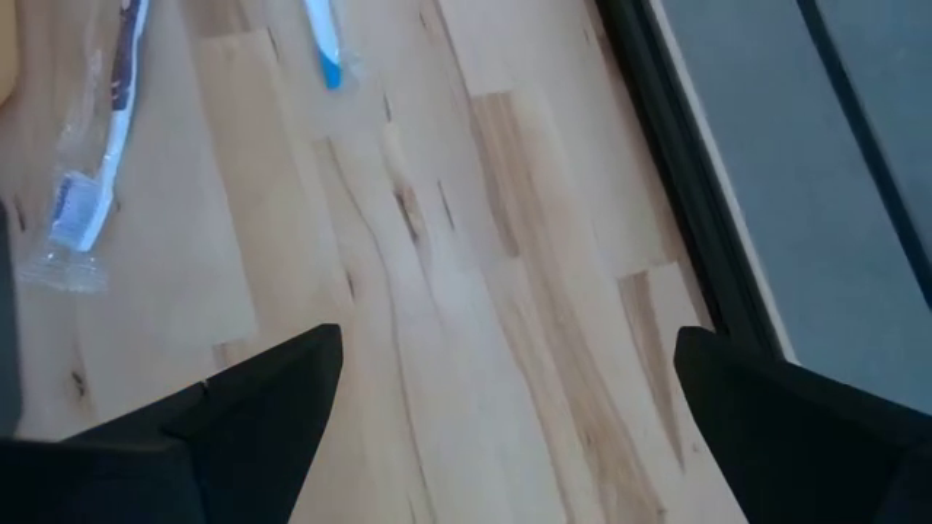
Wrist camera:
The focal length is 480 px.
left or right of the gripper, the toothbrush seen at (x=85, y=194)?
left
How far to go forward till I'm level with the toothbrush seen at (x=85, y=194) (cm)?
11.0 cm
